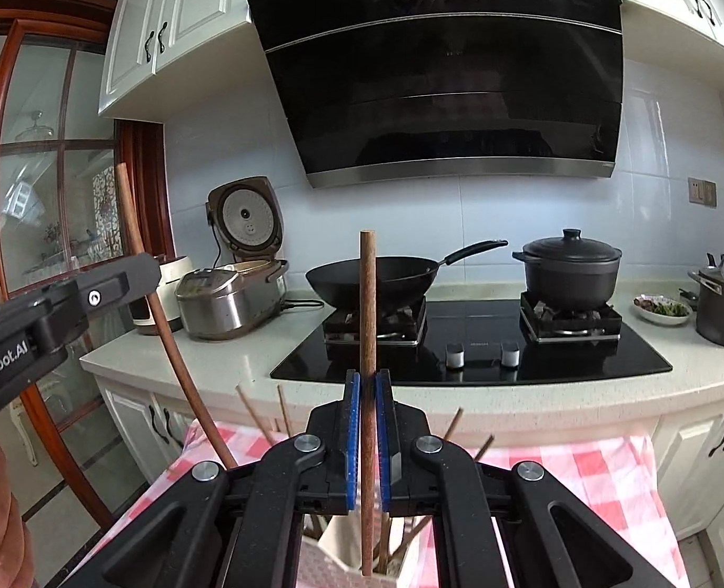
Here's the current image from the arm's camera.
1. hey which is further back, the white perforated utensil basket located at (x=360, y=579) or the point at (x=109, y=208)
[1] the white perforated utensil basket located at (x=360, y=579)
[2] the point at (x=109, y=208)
[2] the point at (x=109, y=208)
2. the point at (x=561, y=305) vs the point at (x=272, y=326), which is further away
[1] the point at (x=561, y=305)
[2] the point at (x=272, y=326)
[2] the point at (x=272, y=326)
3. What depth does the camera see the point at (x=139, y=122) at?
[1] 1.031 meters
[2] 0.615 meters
[1] 1.031 meters
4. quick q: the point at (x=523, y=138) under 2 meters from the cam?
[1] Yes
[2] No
[1] Yes
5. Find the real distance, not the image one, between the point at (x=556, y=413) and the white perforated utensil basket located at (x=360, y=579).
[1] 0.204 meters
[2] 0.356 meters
[2] 0.356 meters
